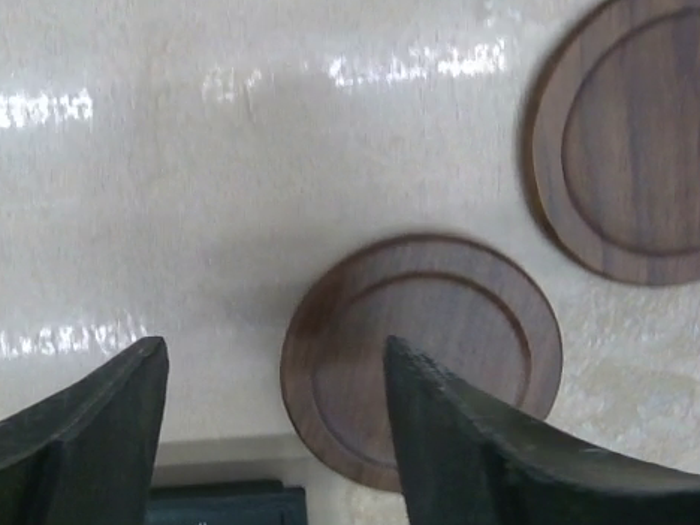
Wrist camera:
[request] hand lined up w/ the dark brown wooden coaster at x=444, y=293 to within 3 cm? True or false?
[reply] False
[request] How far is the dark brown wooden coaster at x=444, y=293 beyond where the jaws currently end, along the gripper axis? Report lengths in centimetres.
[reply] 3.5 cm ahead.
